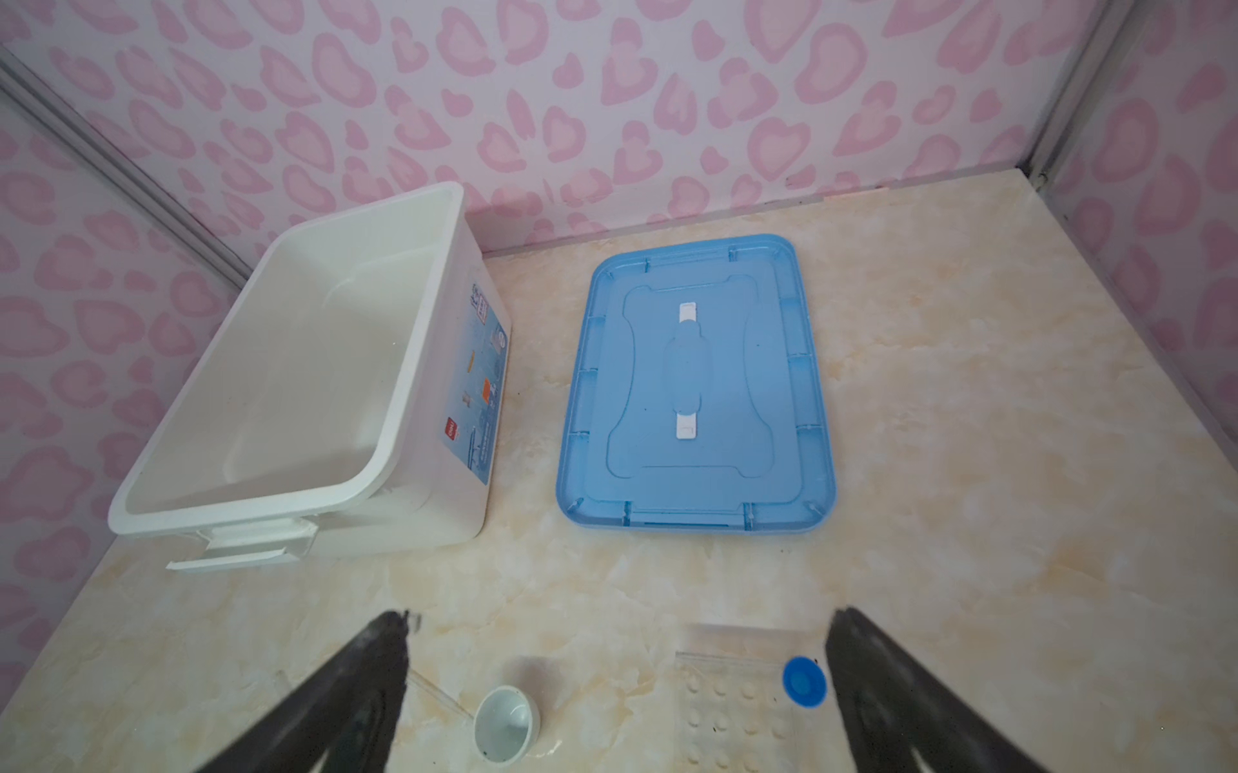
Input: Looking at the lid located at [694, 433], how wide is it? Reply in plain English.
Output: Somewhere near 25.0 cm.
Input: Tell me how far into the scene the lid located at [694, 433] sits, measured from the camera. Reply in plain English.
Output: It's about 41.5 cm away.
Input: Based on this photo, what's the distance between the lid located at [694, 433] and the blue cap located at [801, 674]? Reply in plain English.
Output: roughly 24.9 cm
